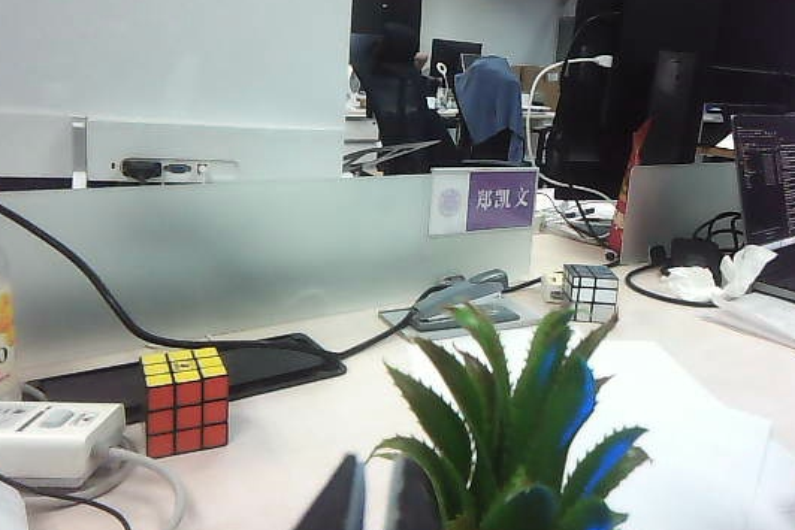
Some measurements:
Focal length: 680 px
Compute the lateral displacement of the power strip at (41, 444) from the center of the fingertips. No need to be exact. Left: 25 centimetres
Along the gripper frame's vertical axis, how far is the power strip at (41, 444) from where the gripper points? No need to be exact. Down: 27 centimetres
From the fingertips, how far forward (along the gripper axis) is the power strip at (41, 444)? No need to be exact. 24 centimetres
